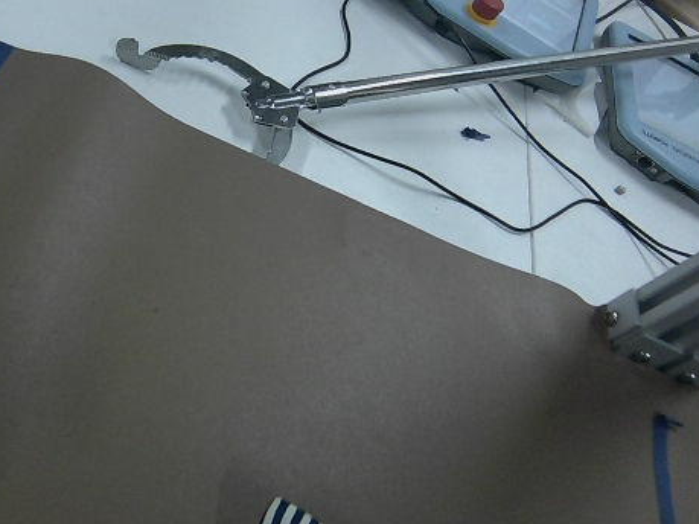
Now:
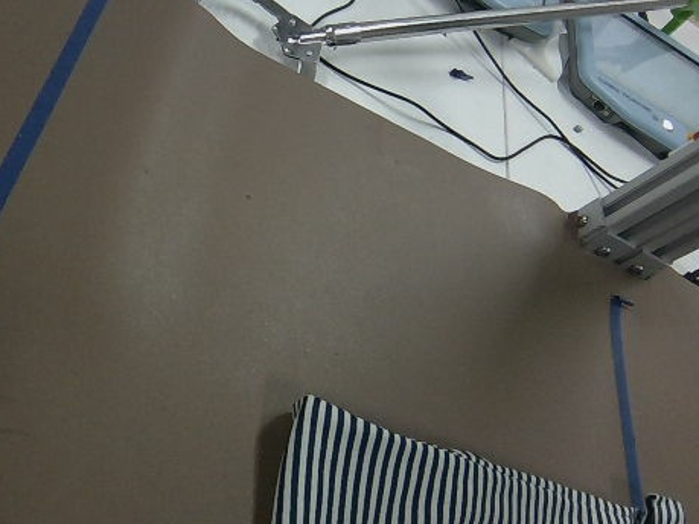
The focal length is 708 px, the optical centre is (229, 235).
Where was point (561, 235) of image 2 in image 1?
[585, 336]
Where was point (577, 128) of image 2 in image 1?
[620, 189]
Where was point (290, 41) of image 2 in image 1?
[261, 107]
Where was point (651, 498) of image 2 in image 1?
out of view
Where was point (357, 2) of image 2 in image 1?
[350, 58]
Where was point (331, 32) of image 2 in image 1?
[311, 95]
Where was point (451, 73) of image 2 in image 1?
[463, 133]
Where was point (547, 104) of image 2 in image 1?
[581, 163]
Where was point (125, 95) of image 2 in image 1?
[1, 189]
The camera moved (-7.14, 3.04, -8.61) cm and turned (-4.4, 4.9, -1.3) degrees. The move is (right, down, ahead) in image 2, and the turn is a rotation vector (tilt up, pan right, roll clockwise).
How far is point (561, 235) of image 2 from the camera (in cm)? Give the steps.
Same point in image 1: (585, 336)
Lens distortion: small
Without the rotation = (585, 336) rotated by (4.4, -4.9, 1.3) degrees = (508, 285)
Disparity in x = 508 − 561 = -53 px
Pixels from centre = 508 − 229 = 279 px
Depth = (focal length × move right − pixels from centre × move ahead) ÷ disparity = (708 × (-7.14) − 279 × (-8.61)) ÷ (-53) = (-5055.12 − (-2402.19)) ÷ (-53) = -2652.93 ÷ (-53) = 50.1 cm
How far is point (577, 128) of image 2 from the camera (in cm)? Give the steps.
Same point in image 1: (620, 189)
Lens distortion: small
Without the rotation = (620, 189) rotated by (4.4, -4.9, 1.3) degrees = (548, 145)
Disparity in x = 548 − 577 = -29 px
Pixels from centre = 548 − 229 = 319 px
Depth = (focal length × move right − pixels from centre × move ahead) ÷ disparity = (708 × (-7.14) − 319 × (-8.61)) ÷ (-29) = (-5055.12 − (-2746.59)) ÷ (-29) = -2308.53 ÷ (-29) = 79.6 cm
